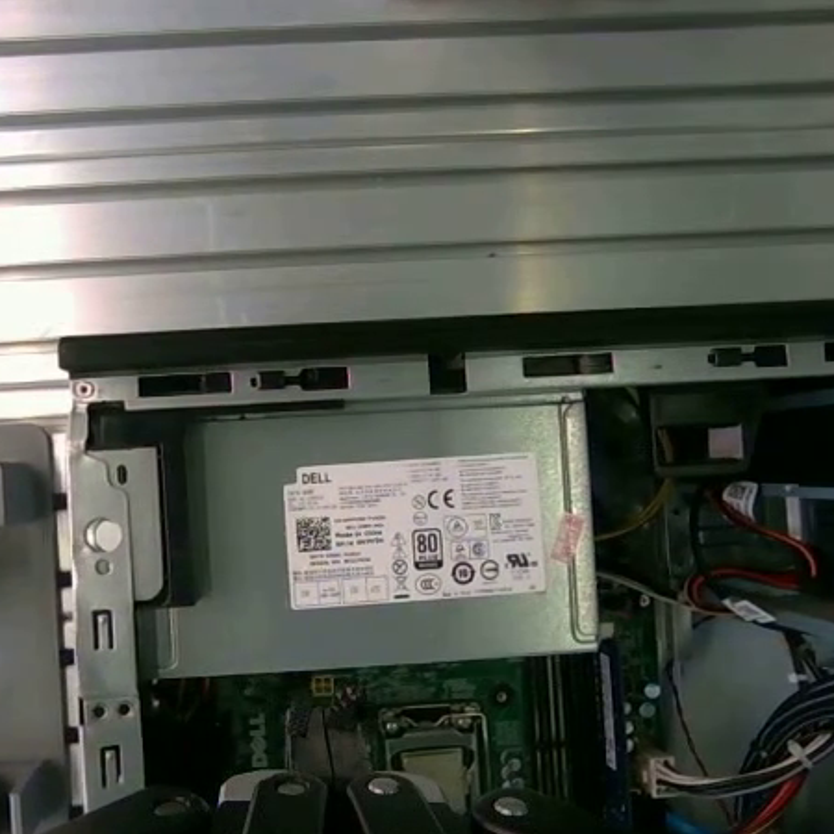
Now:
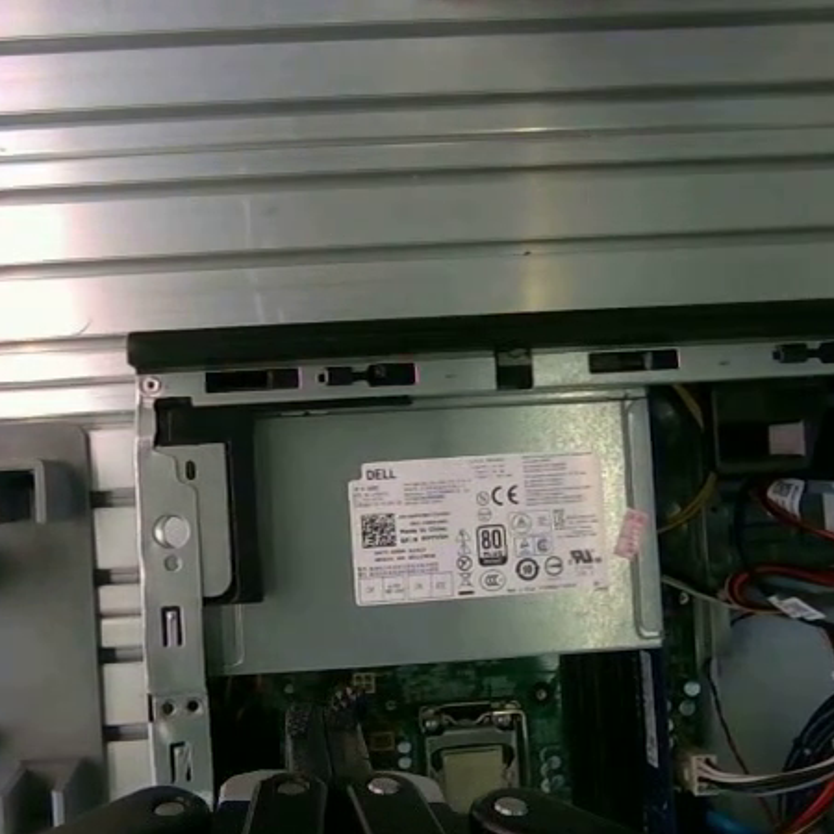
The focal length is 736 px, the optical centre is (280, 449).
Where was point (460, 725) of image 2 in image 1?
[420, 727]
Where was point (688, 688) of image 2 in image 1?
[648, 690]
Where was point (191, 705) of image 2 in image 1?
[122, 708]
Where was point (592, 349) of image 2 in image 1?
[526, 353]
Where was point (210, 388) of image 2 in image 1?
[143, 392]
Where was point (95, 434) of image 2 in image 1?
[58, 436]
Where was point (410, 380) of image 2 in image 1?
[343, 385]
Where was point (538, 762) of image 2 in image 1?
[499, 765]
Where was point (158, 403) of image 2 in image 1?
[91, 407]
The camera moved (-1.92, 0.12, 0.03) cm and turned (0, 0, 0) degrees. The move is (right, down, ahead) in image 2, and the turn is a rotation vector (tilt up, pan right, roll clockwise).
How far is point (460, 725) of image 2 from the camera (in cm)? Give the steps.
In image 1: (420, 727)
Lens distortion: small
Corrected for the turn = (420, 727) rotated by (0, 0, 0) degrees = (420, 727)
Shift in x = 420 - 460 = -40 px
Pixels from centre = 420 - 280 = 140 px
Depth = (focal length * move right - pixels from centre * move ahead) / shift = (736 * (-1.92) - 140 * 0.03) / (-40) = (-1413.12 - 4.2) / (-40) = -1417.32 / (-40) = 35.4 cm
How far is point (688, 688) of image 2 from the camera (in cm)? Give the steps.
In image 1: (648, 690)
Lens distortion: small
Corrected for the turn = (648, 690) rotated by (0, 0, 0) degrees = (648, 690)
Shift in x = 648 - 688 = -40 px
Pixels from centre = 648 - 280 = 368 px
Depth = (focal length * move right - pixels from centre * move ahead) / shift = (736 * (-1.92) - 368 * 0.03) / (-40) = (-1413.12 - 11.04) / (-40) = -1424.16 / (-40) = 35.6 cm
